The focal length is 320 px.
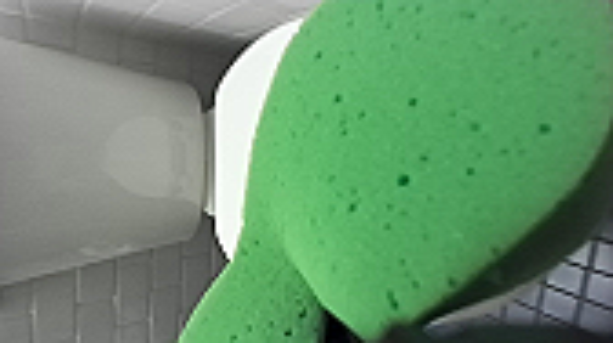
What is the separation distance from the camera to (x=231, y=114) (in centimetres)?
48.0

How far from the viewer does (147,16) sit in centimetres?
53.4

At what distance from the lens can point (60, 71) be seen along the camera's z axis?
0.491 m

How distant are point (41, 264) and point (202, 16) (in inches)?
18.76

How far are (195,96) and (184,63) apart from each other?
0.543 feet

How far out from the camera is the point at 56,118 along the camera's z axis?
0.479 m

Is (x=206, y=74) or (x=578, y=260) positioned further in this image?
(x=206, y=74)

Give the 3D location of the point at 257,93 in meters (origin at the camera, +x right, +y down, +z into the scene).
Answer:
(-0.055, -0.110, 0.432)

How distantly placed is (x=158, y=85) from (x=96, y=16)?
0.151 m

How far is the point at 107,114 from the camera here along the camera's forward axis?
526mm

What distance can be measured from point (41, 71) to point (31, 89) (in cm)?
3.4

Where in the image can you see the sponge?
(421, 166)

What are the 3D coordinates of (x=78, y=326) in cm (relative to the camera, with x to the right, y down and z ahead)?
(-51.6, 35.8, 74.4)

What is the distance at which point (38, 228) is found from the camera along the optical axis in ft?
1.572

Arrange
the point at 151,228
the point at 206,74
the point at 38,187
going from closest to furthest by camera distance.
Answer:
the point at 38,187 → the point at 151,228 → the point at 206,74

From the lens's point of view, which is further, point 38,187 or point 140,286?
point 140,286

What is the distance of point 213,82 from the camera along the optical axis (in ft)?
2.607

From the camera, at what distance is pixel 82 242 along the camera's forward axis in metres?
0.530
